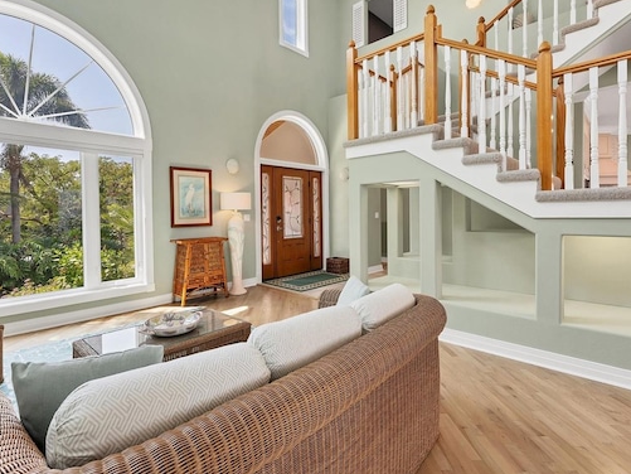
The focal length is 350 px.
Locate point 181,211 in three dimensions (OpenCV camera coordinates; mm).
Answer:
(-1787, -349, 4623)

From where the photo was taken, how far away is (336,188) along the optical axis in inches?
269

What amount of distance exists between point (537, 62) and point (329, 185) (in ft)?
14.4

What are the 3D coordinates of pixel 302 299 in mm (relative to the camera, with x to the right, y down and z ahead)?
(-180, 840, 4824)

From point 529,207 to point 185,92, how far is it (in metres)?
4.19

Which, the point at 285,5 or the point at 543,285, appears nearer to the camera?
the point at 543,285

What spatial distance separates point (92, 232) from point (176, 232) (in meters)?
0.99

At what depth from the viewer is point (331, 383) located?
109 centimetres

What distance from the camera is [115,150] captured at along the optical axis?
3971 millimetres

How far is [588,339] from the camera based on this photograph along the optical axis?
8.59 ft

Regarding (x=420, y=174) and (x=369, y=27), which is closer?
(x=420, y=174)

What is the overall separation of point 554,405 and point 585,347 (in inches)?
25.6

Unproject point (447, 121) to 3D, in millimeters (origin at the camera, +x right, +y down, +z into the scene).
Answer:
(1157, -1018, 3129)

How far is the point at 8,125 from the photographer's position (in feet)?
10.6

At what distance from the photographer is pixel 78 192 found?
3.80m

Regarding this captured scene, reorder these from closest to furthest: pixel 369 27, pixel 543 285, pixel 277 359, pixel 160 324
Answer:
pixel 277 359 < pixel 160 324 < pixel 543 285 < pixel 369 27

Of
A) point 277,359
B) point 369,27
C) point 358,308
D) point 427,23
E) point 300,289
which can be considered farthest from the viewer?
point 369,27

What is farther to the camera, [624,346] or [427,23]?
[427,23]

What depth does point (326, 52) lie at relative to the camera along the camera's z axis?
22.5 ft

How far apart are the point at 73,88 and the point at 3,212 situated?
59.0 inches

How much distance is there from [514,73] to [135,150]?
450 centimetres

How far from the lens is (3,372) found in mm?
2427

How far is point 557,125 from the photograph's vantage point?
11.4 feet
